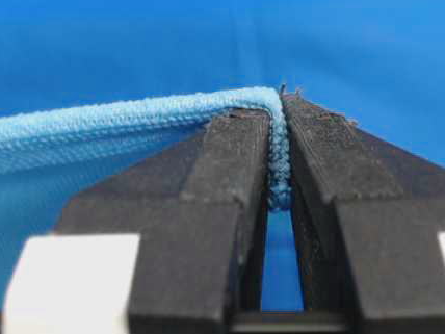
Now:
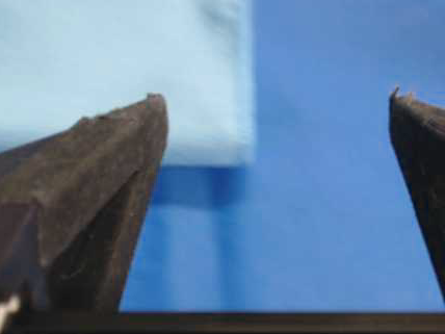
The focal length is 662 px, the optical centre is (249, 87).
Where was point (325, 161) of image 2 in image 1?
out of view
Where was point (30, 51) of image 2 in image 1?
out of view
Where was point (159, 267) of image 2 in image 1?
out of view
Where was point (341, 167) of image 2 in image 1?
out of view
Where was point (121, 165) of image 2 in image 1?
on the gripper
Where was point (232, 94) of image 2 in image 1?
out of view
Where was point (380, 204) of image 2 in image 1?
out of view
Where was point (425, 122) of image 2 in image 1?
on the gripper
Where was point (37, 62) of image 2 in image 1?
out of view
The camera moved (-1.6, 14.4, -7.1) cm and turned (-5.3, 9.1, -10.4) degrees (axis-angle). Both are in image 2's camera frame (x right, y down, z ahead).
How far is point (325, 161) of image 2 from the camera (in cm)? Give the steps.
Match in image 1: out of view, so can't triangulate
Depth ≈ 29.7 cm
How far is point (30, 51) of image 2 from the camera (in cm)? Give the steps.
Match in image 1: out of view, so can't triangulate
Depth ≈ 27.6 cm
